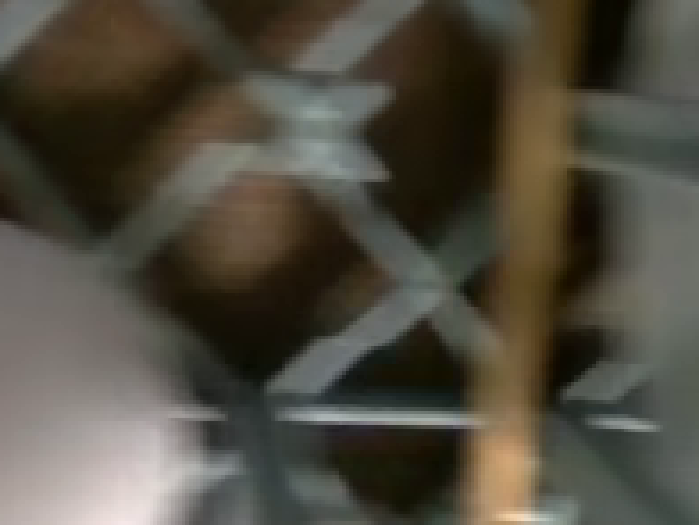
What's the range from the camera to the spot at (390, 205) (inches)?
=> It's 8.1 inches away.
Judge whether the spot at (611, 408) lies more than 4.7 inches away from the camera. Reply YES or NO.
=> YES
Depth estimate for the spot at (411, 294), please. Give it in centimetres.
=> 20.2 centimetres from the camera.
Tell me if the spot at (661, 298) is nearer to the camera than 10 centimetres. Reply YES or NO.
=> NO
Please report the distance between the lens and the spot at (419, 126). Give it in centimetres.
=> Roughly 20.6 centimetres.
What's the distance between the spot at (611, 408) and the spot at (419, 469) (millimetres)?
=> It's about 37 millimetres.
